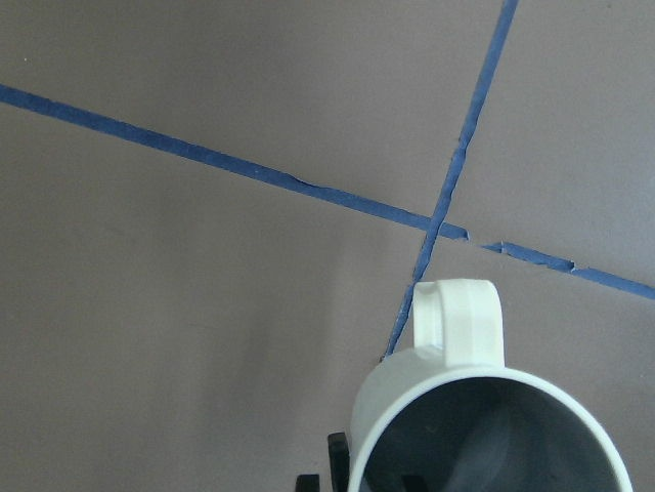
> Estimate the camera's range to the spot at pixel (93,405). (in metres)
around 0.334 metres
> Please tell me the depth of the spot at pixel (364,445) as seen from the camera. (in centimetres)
around 16.8 centimetres
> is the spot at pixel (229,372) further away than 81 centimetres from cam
no
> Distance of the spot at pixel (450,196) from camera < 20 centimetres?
no
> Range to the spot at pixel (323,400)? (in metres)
around 0.366 metres
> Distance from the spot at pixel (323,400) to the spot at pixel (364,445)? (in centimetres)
around 20.3 centimetres
